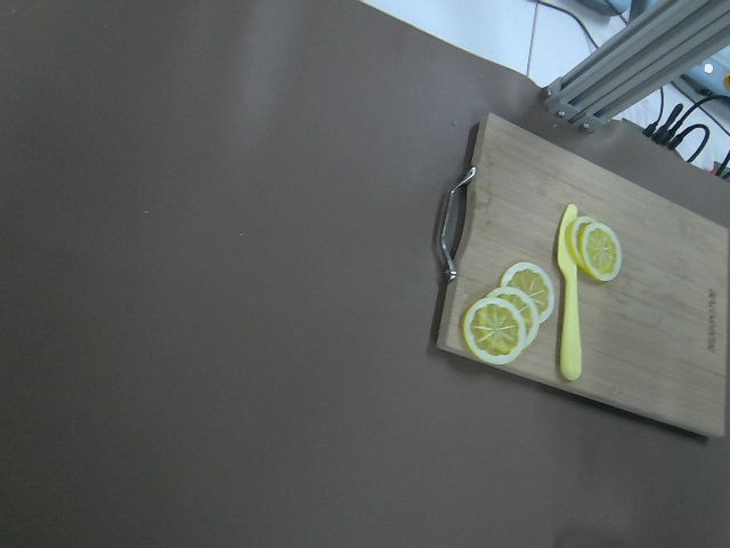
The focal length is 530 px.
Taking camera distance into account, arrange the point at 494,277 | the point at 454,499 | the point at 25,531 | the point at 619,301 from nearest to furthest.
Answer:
the point at 25,531
the point at 454,499
the point at 494,277
the point at 619,301

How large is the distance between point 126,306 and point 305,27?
0.965 ft

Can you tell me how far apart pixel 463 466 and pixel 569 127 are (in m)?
0.37

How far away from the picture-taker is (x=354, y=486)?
1.347 ft

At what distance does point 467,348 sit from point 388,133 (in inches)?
8.24

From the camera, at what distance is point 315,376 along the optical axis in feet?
1.37

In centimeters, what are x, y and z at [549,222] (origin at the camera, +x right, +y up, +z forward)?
(17.9, 5.4, 51.6)

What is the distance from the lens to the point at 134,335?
0.38m

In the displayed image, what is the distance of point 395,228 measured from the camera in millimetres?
472

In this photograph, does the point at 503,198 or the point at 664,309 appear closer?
the point at 503,198

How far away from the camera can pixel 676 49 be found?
45.2 cm

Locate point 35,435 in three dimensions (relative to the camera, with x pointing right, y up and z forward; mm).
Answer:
(-214, -103, 343)

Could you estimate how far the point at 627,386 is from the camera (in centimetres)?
50.8

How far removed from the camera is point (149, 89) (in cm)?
42.1

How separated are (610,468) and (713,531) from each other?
0.14m

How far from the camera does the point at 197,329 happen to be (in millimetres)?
394

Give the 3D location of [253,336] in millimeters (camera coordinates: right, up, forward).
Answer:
(-86, -45, 408)

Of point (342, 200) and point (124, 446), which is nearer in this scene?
point (124, 446)

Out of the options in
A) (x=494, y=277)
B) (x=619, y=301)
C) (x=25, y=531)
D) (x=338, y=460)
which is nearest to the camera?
(x=25, y=531)

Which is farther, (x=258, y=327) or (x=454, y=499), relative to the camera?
(x=454, y=499)

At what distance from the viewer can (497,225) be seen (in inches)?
19.42

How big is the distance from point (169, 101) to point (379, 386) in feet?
0.94

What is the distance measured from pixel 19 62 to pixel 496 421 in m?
0.47
